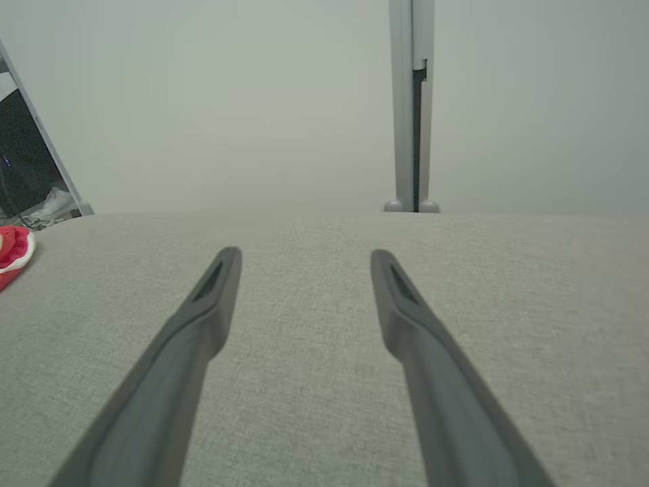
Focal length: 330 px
Between the point at <471, 51> and the point at <426, 244>, the one more in the foreground is the point at <426, 244>.
The point at <441, 350> has a depth from the camera of 7cm.
The distance from the point at <150, 216> to the point at <464, 206> is 58cm.
The point at <262, 186> has a depth from the camera of 79cm.
The point at <343, 54> lies at a distance from the point at <426, 244> of about 43cm.
